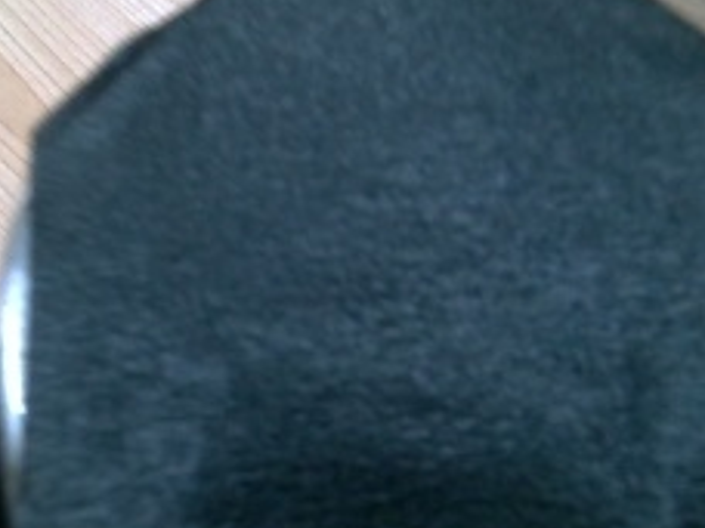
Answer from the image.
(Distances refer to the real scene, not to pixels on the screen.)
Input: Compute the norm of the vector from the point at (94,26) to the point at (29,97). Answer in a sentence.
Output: Between the point at (94,26) and the point at (29,97), the distance is 27 mm.
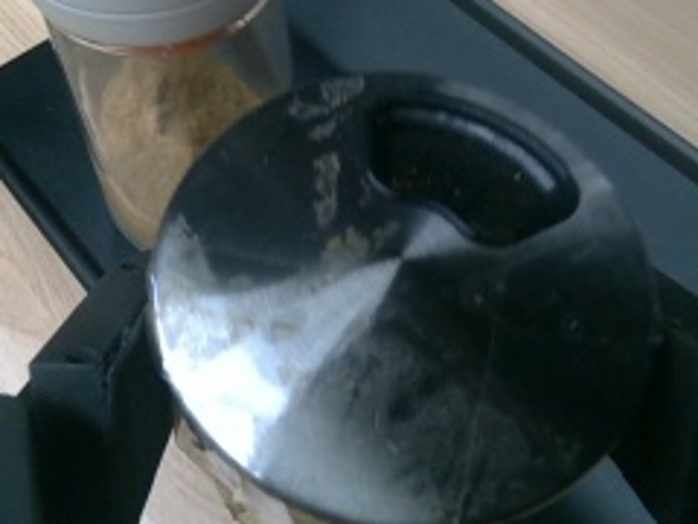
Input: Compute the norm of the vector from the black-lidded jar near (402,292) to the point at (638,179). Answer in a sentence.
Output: Between the black-lidded jar near (402,292) and the point at (638,179), the distance is 196 mm.
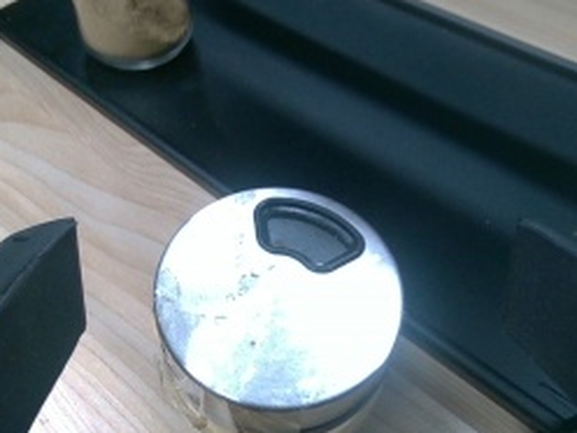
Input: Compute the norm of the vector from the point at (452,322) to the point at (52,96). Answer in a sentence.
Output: Between the point at (452,322) and the point at (52,96), the distance is 248 mm.
